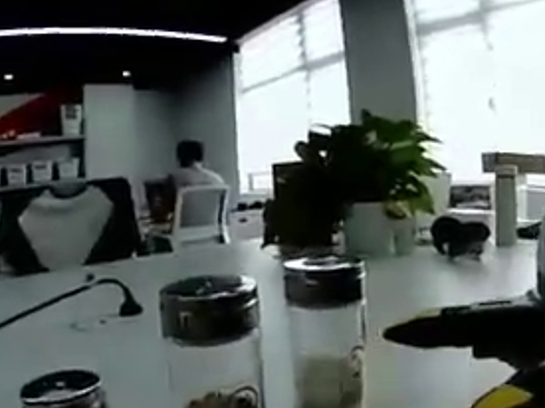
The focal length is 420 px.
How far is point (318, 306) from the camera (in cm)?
25.7
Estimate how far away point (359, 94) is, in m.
2.89
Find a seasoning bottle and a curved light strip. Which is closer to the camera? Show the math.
Seasoning bottle: pixel (207, 311), depth ≈ 20.4 cm
Curved light strip: pixel (22, 30), depth ≈ 274.4 cm
Depths: 20.4 < 274.4
Closer to the camera: seasoning bottle
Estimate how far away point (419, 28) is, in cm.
244.7
